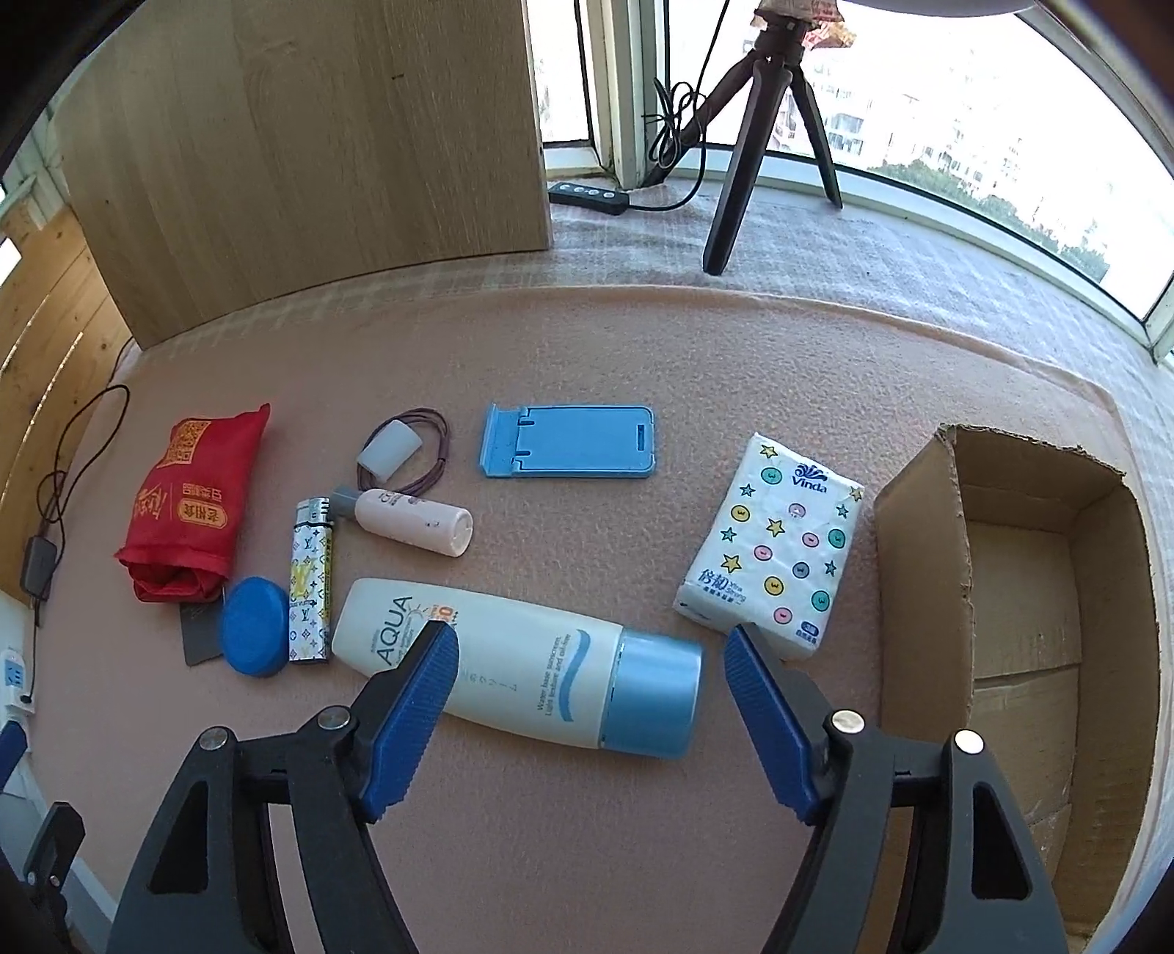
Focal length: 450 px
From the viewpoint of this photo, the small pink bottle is 18.0 centimeters away.
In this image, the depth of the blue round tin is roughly 16.7 centimeters.
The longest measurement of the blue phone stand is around 7.9 centimeters.
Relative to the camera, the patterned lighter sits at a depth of 17.8 centimeters.
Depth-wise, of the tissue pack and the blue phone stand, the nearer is the tissue pack.
